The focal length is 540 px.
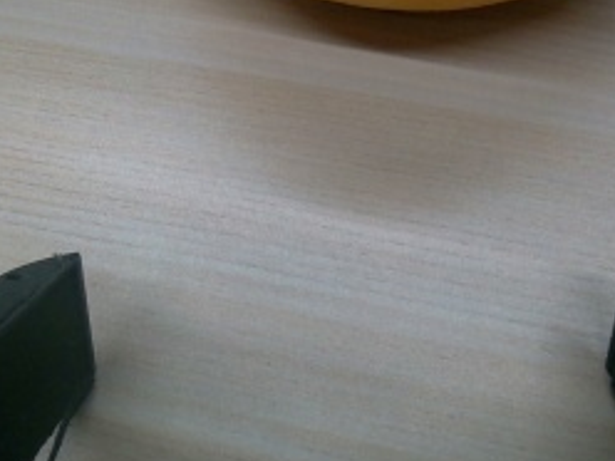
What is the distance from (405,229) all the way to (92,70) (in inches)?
3.34

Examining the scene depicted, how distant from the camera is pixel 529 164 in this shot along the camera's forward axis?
12.0 centimetres

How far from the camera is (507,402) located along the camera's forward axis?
0.096m

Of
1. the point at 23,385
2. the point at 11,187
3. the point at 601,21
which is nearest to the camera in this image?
the point at 23,385

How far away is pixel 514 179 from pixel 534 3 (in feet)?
0.191

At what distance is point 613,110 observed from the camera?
0.128 metres

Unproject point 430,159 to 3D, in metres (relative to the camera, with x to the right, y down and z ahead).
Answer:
(0.027, -0.016, 0.121)

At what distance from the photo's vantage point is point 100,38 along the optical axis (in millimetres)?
136

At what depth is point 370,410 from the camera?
0.095 m

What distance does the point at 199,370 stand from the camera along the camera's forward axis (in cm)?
9.8

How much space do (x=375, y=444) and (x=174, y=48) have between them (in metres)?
0.104

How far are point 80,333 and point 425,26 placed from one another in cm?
11.2

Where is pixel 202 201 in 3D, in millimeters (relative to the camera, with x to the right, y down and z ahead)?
(-22, -6, 114)

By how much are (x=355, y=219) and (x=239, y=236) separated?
0.080ft

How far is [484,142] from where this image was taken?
0.123 meters

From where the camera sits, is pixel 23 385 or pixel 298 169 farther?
pixel 298 169

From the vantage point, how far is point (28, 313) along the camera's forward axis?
0.067 metres

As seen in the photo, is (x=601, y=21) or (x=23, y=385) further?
(x=601, y=21)

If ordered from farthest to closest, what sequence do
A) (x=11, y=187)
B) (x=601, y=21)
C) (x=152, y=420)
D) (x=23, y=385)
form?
1. (x=601, y=21)
2. (x=11, y=187)
3. (x=152, y=420)
4. (x=23, y=385)

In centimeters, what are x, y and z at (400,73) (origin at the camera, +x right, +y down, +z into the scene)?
(2.3, -3.9, 13.3)

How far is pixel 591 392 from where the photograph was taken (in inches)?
3.83

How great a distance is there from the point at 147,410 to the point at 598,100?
0.122m

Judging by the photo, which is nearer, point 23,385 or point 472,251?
point 23,385
